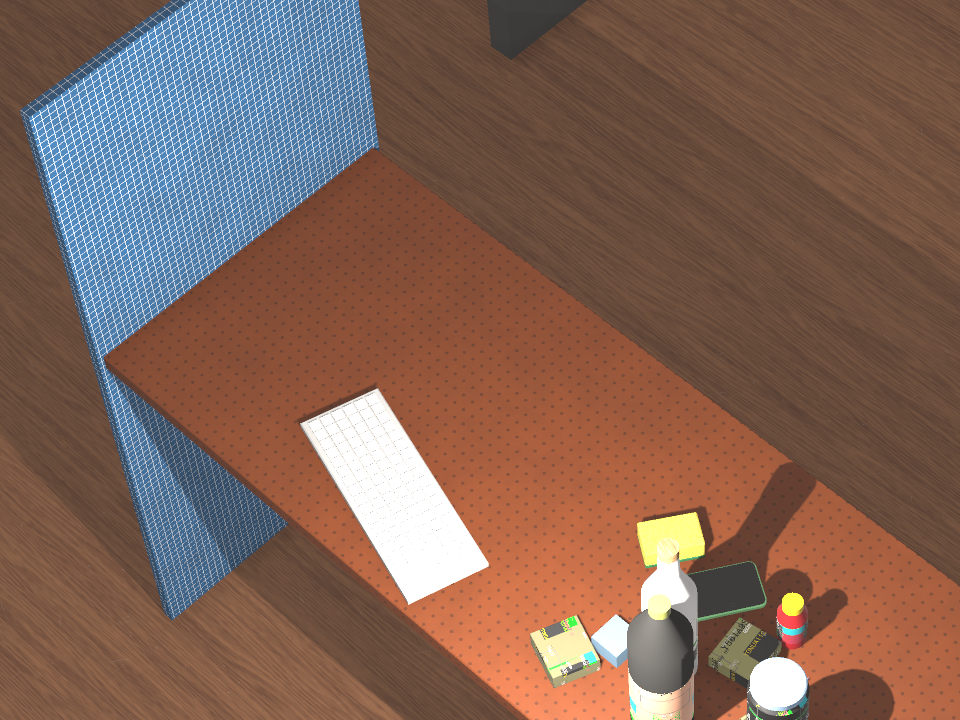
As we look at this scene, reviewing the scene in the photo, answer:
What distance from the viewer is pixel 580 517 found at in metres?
4.209

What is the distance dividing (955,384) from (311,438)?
57.18 inches

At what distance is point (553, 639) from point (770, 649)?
30.3cm

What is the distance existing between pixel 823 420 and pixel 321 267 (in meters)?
1.138

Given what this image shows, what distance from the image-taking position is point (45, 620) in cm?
506.3

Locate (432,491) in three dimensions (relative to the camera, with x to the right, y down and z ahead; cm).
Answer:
(-6.9, 19.2, 423.2)

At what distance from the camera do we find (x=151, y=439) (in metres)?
4.669

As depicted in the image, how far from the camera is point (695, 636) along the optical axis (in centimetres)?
396.3

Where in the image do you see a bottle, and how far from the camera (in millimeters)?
[660,663], 3786 millimeters

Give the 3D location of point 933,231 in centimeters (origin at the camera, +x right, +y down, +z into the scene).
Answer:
(85.4, -24.2, 545.1)

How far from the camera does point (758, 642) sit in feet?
13.233

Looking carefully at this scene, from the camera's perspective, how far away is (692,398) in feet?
14.180

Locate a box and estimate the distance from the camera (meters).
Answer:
(565,651), 4.042 meters

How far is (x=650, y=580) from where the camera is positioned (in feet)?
12.738

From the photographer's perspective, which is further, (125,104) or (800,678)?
(125,104)

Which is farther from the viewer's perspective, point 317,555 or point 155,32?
point 317,555

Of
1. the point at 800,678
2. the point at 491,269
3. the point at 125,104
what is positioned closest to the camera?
the point at 800,678

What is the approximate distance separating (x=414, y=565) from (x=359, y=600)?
0.901 meters

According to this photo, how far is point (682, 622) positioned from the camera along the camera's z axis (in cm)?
379.1
